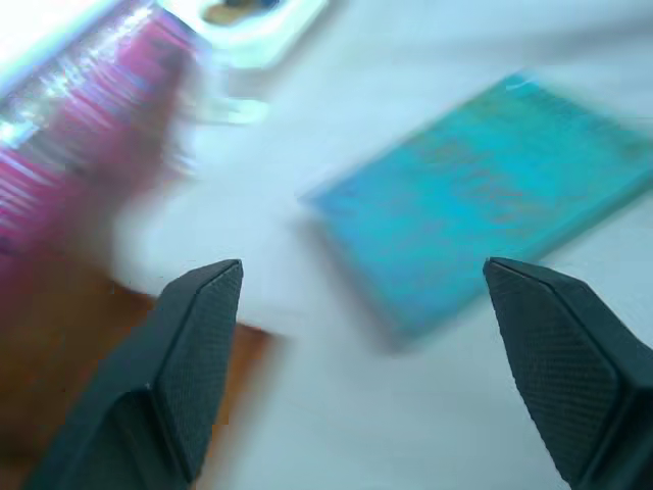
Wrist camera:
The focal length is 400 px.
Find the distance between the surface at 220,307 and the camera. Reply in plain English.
Estimated at 0.09 m.

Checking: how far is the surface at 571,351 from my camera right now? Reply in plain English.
Approximately 0.07 m.

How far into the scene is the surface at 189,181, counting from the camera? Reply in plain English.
It's roughly 0.38 m from the lens.

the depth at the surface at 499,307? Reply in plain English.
0.10 m.

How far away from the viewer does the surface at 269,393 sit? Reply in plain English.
The camera is 0.25 m from the surface at 269,393.

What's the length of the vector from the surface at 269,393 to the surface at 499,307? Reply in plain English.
0.18 m or so.

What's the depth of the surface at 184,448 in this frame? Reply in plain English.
Close to 0.07 m.

